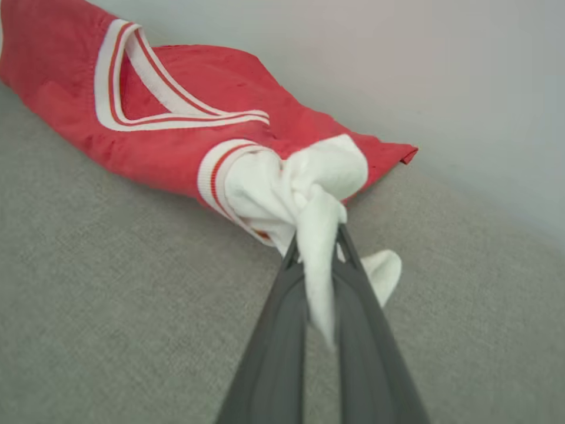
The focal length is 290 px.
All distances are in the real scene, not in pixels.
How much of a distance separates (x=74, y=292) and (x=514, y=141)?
493 millimetres

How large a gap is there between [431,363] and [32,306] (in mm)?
236

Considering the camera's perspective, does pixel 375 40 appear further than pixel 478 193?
No

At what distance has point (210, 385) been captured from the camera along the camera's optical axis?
0.510ft

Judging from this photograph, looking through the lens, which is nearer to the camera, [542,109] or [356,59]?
[542,109]

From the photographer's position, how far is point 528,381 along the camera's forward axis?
0.172 m

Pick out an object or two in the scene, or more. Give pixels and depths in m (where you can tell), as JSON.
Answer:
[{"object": "pale wall", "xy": [531, 88], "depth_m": 0.308}, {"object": "garment", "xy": [178, 111]}]

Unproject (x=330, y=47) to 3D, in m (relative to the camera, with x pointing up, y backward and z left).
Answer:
(0.251, -0.428, -0.073)

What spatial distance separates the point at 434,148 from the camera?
43.0 cm

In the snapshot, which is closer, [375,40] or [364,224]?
[364,224]

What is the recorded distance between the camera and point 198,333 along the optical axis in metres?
0.169

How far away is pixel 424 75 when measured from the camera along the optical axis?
37.3cm

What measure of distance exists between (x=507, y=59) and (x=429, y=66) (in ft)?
0.302

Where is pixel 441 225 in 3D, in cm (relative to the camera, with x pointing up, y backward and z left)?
(-1.3, -24.5, -14.4)

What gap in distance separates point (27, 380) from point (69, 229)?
0.087 metres

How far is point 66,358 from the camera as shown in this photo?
15.7 centimetres

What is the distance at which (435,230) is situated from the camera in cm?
24.0

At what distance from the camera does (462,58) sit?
1.093 ft
